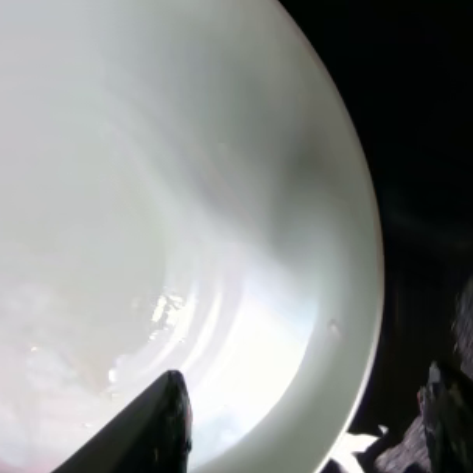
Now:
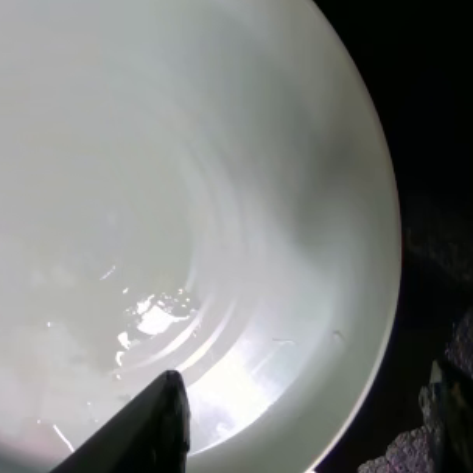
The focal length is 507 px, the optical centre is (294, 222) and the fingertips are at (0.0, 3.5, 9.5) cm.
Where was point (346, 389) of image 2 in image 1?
[347, 379]
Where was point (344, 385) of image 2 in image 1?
[345, 374]
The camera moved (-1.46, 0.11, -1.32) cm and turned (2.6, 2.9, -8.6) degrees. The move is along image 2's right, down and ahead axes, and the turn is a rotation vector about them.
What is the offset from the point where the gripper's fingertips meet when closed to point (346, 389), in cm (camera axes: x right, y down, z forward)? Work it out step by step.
In image 1: (347, 379)
Lens distortion: small
With the camera's turn undone = (347, 379) rotated by (-2.6, -2.9, 8.6) degrees = (296, 408)
Shift in x = 296 - 346 = -50 px
Pixels from centre = 296 - 294 = 2 px
Depth = (focal length * move right - pixels from centre * move ahead) / shift = (507 * (-1.46) - 2 * (-1.32)) / (-50) = (-740.22 - (-2.64)) / (-50) = -737.58 / (-50) = 14.8 cm
Right of the camera = (x - centre x) * depth / focal length = (346 - 294) * 14.8 / 507 = 1.5 cm
Down from the camera = (y - centre y) * depth / focal length = (389 - 222) * 14.8 / 507 = 4.9 cm
Offset = (right, down, depth) - fingertips = (1.5, 4.9, 14.8) - (0.0, 3.5, 9.5) = (1.5, 1.4, 5.3) cm
If I closed now, would that point be between the fingertips? no
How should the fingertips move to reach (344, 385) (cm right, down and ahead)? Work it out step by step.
In image 1: (345, 374)
Lens distortion: small
With the camera's turn undone = (345, 374) rotated by (-2.6, -2.9, 8.6) degrees = (295, 403)
Shift in x = 295 - 344 = -49 px
Pixels from centre = 295 - 294 = 1 px
Depth = (focal length * move right - pixels from centre * move ahead) / shift = (507 * (-1.46) - 1 * (-1.32)) / (-49) = (-740.22 - (-1.32)) / (-49) = -738.9 / (-49) = 15.1 cm
Right of the camera = (x - centre x) * depth / focal length = (344 - 294) * 15.1 / 507 = 1.5 cm
Down from the camera = (y - centre y) * depth / focal length = (385 - 222) * 15.1 / 507 = 4.9 cm
Offset = (right, down, depth) - fingertips = (1.5, 4.9, 15.1) - (0.0, 3.5, 9.5) = (1.5, 1.4, 5.6) cm
If I closed now, would that point be between the fingertips? no
